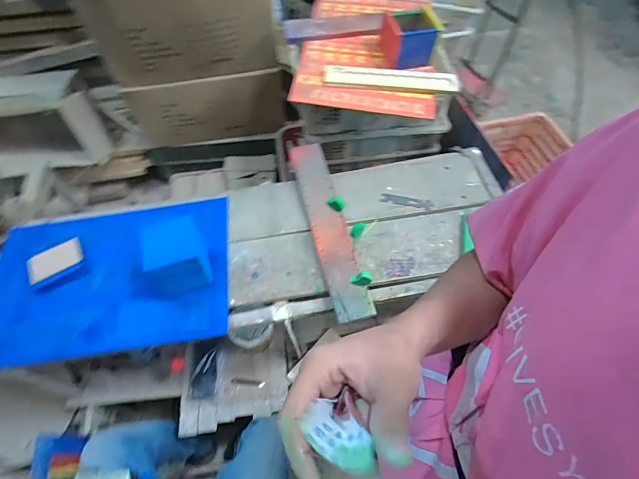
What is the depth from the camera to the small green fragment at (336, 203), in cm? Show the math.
Edges: (328, 198), (343, 210)
Physical size across the view ≈ 4.1 cm
Size in the image = √((343 − 328)² + (210 − 198)²) = 19 px
Focal length ≈ 360 px
Distance from the camera = focal length × physical size ÷ size in the image = 360 × 4.1 ÷ 19 = 77.7 cm
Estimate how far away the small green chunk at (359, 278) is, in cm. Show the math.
Edges: (349, 279), (372, 279)
Physical size across the view ≈ 4.5 cm
Size in the image = 372 − 349 = 23 px
Distance from the camera = focal length × physical size ÷ size in the image = 360 × 4.5 ÷ 23 = 70.4 cm
